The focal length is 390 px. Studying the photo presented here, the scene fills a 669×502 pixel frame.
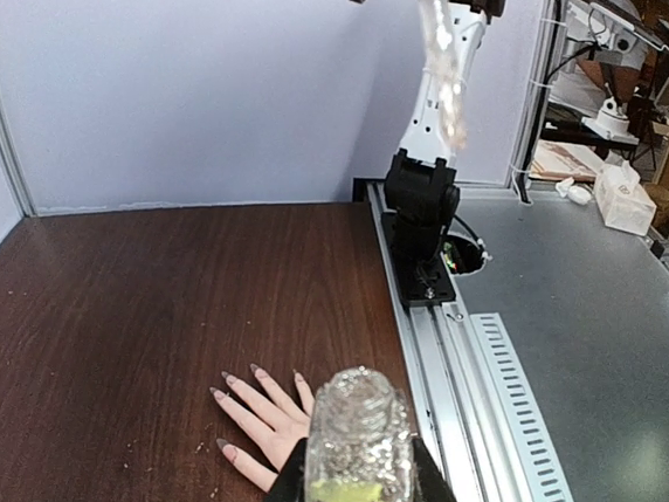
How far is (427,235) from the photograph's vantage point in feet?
1.59

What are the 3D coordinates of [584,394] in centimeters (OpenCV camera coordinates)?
(26.9, 15.7, 34.7)

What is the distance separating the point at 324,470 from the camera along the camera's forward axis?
6.4cm

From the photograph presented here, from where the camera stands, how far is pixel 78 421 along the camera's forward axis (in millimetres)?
324

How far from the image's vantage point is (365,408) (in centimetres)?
7.1

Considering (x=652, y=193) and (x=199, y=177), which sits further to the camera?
(x=652, y=193)

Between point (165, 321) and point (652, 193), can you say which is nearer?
point (165, 321)

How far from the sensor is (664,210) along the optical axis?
6.598 ft

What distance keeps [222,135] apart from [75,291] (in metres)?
0.34

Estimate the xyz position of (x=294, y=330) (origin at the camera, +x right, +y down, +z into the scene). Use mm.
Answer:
(-46, 90, 437)

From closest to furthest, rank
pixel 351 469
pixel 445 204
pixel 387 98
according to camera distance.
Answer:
pixel 351 469, pixel 445 204, pixel 387 98

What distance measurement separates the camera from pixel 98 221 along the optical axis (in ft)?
2.04

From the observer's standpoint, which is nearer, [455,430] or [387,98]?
[455,430]

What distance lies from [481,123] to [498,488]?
57.7 centimetres

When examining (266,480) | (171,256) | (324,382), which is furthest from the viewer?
(171,256)

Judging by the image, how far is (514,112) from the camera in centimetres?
62.7

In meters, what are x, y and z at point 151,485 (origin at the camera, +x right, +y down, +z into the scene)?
(-0.166, 0.207, 0.284)

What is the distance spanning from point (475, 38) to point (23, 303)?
2.271 feet

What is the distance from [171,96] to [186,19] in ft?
0.43

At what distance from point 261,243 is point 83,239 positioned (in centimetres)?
32.2

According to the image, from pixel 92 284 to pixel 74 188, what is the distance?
1.012 ft

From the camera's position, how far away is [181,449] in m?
0.32

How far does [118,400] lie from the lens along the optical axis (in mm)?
351
